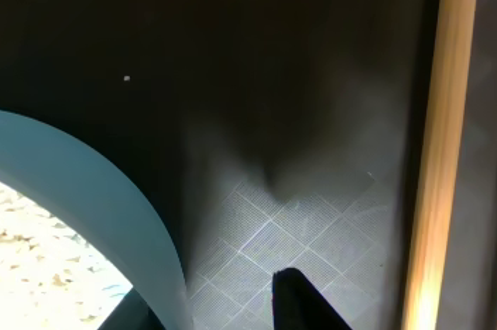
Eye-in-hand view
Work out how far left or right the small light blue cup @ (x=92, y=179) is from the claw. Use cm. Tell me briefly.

Taken left-right from the claw, the small light blue cup @ (x=92, y=179) is located 2.6cm left.

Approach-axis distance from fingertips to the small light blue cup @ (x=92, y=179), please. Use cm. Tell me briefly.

To be level with the small light blue cup @ (x=92, y=179), the gripper must still advance 1.0cm.

